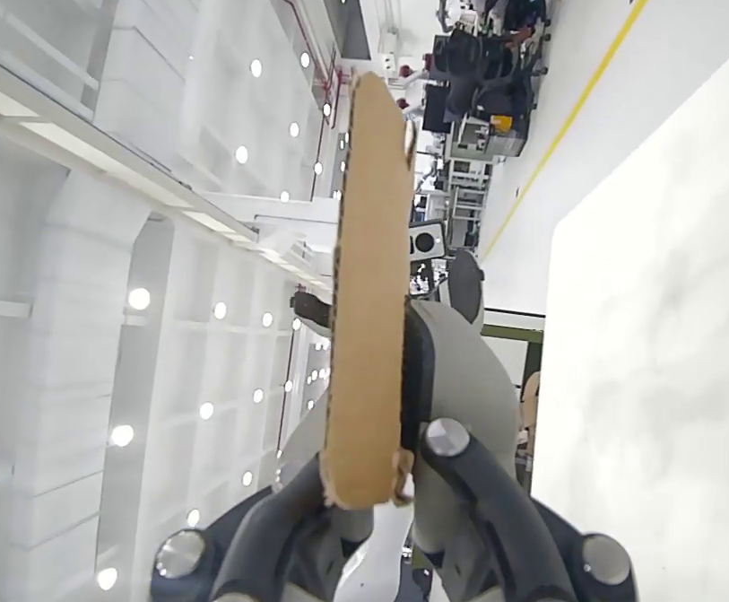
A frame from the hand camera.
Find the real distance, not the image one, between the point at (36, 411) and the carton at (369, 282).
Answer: around 5.13 metres
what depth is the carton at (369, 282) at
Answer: around 0.09 metres
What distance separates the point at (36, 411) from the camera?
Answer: around 4.07 metres
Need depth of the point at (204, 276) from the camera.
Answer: around 6.07 metres
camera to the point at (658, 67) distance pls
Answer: around 1.66 metres
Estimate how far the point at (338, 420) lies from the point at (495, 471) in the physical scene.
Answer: around 0.03 metres
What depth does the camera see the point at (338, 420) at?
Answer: around 0.08 metres
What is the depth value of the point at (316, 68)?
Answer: around 7.58 metres
